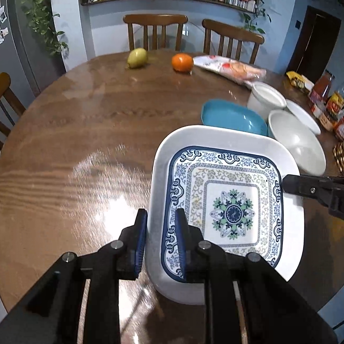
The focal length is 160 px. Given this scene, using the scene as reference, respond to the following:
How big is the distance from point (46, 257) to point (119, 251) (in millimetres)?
172

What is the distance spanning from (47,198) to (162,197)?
0.609ft

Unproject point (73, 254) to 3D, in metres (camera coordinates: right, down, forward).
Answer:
(-0.048, 0.041, 0.062)

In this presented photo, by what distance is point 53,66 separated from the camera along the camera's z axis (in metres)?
0.829

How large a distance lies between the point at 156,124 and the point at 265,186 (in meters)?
0.202

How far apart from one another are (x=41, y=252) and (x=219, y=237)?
0.725 ft

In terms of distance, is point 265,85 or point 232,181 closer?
point 232,181

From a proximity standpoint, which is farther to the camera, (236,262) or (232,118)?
(232,118)

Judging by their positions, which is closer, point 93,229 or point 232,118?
point 93,229

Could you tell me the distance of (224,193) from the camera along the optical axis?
0.138 metres

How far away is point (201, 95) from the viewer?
337 mm

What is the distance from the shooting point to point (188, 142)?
0.153m

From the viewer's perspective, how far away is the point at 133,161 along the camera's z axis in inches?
9.05

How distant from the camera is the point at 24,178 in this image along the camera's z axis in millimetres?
195

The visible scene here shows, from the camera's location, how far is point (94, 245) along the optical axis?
0.537ft

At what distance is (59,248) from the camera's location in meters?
0.153

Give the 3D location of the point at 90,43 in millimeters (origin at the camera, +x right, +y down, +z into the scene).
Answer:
(-663, -1083, 908)
